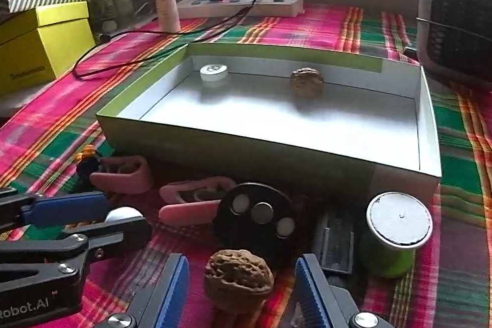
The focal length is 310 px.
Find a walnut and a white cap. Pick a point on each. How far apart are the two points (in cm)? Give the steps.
Walnut: pixel (240, 281), depth ≈ 12.8 cm
White cap: pixel (397, 218), depth ≈ 12.9 cm
Difference in the image plane ≈ 7.8 cm
Depth difference = 12.9 − 12.8 = 0.1 cm
Distance = √(difference in the image plane² + depth difference²) = √(7.8² + 0.1²) = 7.8 cm
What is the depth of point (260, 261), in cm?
13.4
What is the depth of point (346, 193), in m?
0.171
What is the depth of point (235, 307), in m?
0.129
